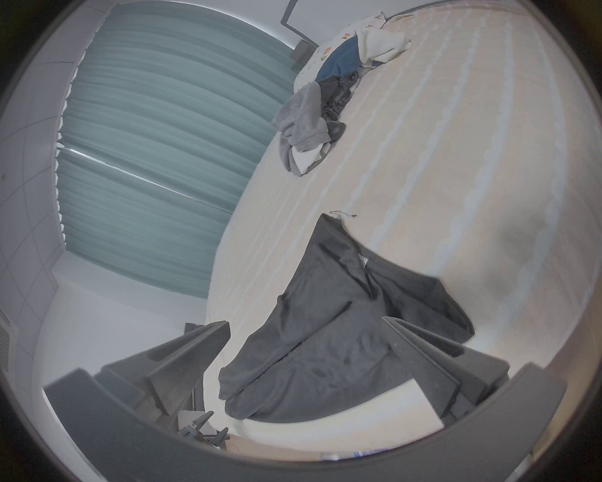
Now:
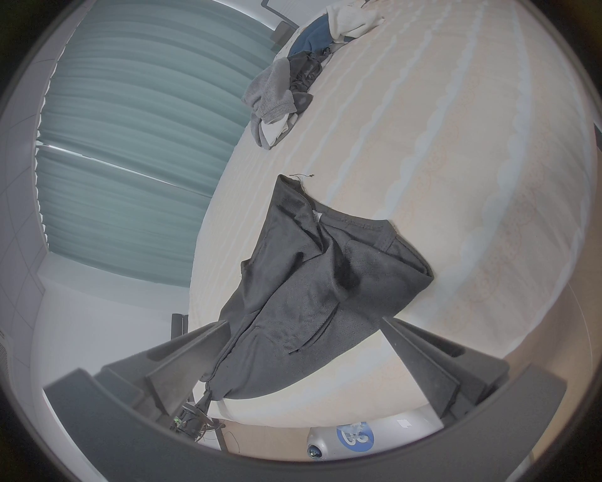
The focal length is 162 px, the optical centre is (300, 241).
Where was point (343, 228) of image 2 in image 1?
[391, 278]
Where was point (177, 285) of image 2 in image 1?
[193, 296]
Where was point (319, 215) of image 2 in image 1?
[365, 260]
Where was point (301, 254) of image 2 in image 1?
[350, 302]
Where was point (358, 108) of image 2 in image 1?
[401, 148]
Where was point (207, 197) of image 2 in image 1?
[226, 213]
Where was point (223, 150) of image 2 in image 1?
[243, 166]
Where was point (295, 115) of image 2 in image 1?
[329, 144]
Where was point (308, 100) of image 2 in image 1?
[341, 130]
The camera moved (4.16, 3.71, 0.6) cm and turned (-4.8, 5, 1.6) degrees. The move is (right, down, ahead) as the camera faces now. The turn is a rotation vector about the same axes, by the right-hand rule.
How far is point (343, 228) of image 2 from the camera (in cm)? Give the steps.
Same point in image 1: (391, 278)
Lens distortion: too large to triangulate
Estimated depth: about 16.4 cm
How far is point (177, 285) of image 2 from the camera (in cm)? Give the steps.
Same point in image 1: (193, 296)
Lens distortion: too large to triangulate
Estimated depth: about 212.9 cm
